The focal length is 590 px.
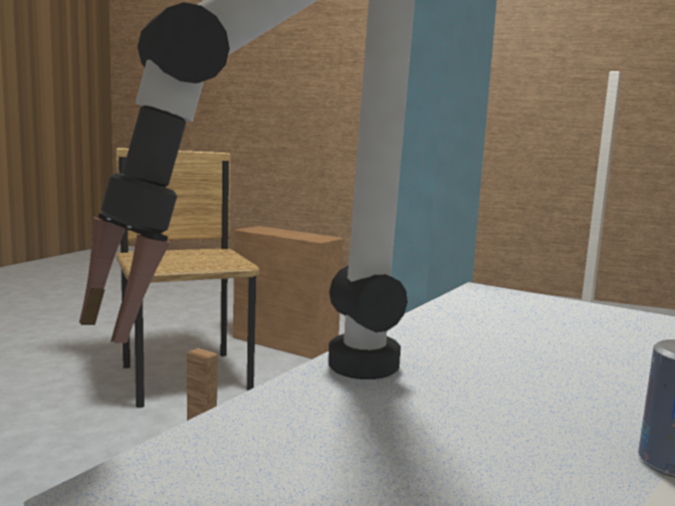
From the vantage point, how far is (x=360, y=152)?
0.748 metres

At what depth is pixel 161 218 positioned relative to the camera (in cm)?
61.6

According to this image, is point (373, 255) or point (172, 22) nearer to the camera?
point (172, 22)

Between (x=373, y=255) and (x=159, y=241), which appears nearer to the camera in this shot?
(x=159, y=241)

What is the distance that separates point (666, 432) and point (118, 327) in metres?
0.555

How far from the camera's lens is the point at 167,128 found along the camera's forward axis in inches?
24.22

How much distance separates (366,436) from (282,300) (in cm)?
196.9

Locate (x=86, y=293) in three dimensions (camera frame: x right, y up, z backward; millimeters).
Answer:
(-269, -44, -654)

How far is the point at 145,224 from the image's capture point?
60.9 centimetres

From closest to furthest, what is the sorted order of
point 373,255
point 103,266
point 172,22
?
point 172,22 → point 103,266 → point 373,255

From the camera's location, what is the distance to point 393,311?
767 millimetres

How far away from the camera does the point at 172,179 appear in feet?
7.602

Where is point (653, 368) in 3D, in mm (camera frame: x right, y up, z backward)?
(311, -114, -559)

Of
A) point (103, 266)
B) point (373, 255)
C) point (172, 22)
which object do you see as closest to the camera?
point (172, 22)

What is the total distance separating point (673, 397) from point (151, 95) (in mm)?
588

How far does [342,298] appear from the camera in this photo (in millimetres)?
778

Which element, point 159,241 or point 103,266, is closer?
point 159,241

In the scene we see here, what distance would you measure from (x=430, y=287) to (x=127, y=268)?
1.050 meters

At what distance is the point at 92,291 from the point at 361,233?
317 millimetres

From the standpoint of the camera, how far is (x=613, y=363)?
853 mm

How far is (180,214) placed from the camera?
7.724ft

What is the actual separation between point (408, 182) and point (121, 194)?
1032mm

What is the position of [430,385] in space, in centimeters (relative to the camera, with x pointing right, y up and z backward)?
(12.0, -17.1, -75.5)
